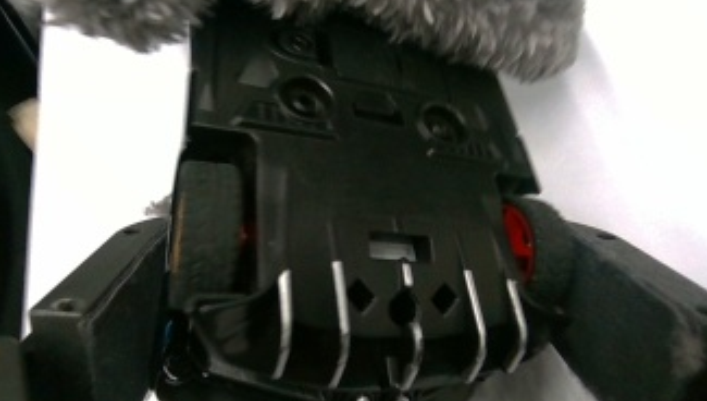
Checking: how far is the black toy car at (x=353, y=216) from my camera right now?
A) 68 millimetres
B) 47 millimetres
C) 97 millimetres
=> A
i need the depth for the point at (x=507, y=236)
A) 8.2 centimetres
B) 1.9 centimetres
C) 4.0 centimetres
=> A
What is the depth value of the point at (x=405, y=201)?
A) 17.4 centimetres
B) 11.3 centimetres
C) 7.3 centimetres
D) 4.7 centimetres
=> C
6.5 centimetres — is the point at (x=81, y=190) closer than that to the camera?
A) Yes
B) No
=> B
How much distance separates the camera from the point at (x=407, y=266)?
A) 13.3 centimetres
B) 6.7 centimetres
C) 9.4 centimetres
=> B
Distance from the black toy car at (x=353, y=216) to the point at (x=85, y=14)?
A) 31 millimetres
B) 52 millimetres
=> B
